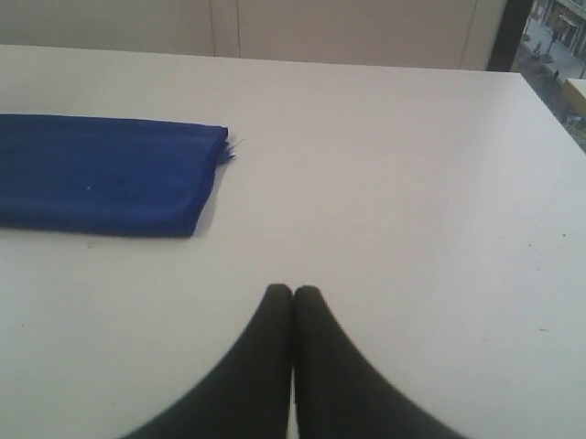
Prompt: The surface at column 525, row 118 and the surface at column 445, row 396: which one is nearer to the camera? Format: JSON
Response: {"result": "surface at column 445, row 396"}

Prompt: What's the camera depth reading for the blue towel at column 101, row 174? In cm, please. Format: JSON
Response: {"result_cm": 42.5}

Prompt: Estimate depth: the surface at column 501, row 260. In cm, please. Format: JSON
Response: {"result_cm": 35.8}

